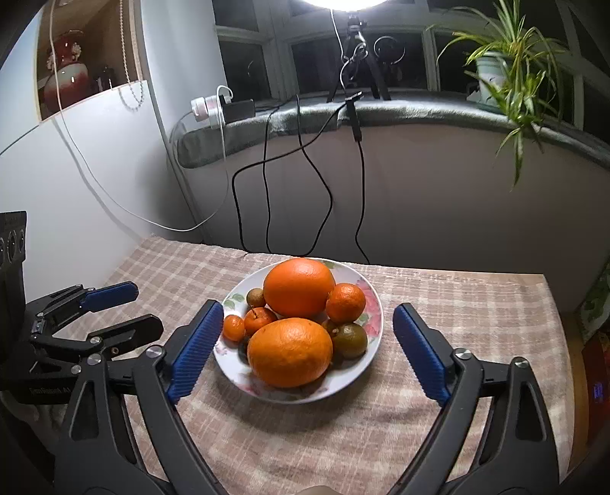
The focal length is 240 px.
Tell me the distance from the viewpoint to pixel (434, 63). 68.6 centimetres.
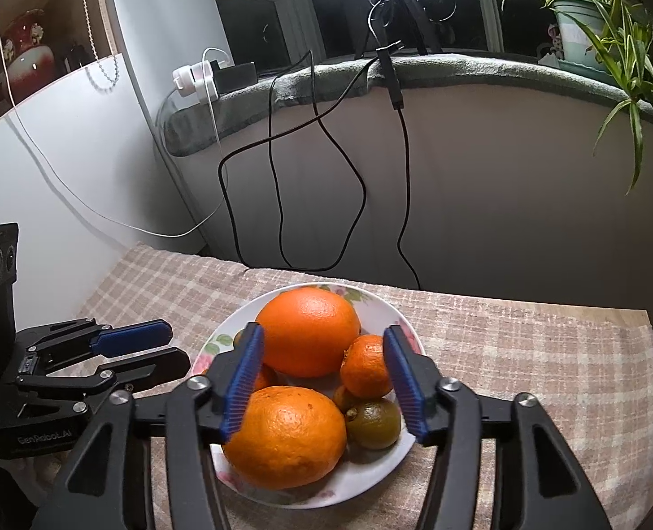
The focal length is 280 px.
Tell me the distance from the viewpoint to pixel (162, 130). 43.4 centimetres.
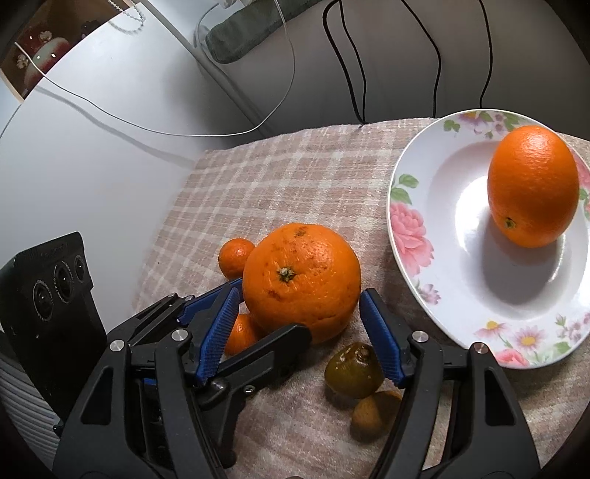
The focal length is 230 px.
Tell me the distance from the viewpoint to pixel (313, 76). 32.5 centimetres.
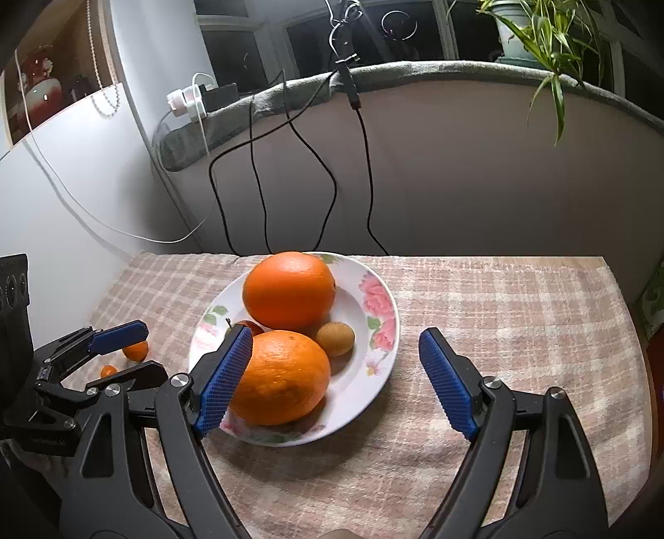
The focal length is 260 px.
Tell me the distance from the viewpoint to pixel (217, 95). 34.0 centimetres.
